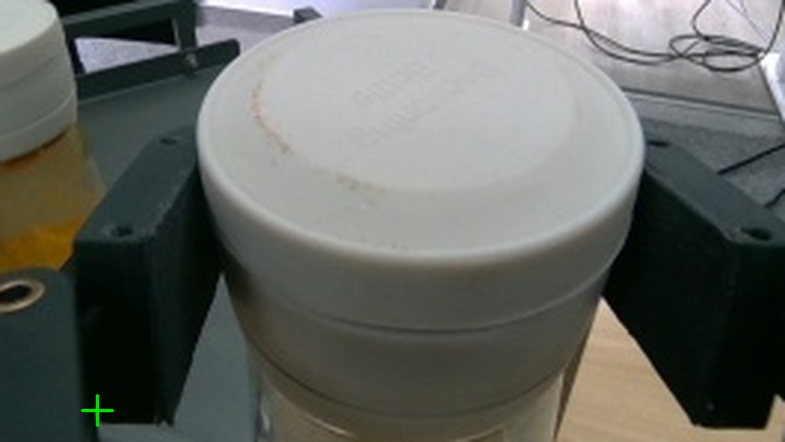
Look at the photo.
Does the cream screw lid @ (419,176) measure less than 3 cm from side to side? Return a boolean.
false
